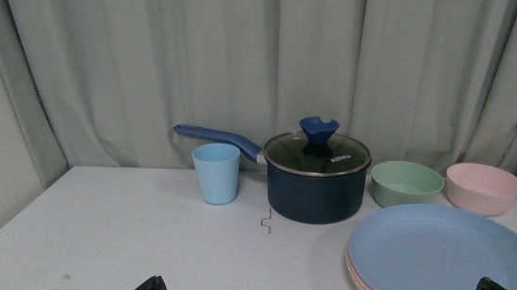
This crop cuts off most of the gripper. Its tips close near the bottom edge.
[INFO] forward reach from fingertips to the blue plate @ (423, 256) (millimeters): 320
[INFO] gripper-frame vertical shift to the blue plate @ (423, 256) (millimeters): down 246
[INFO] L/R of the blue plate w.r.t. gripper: right
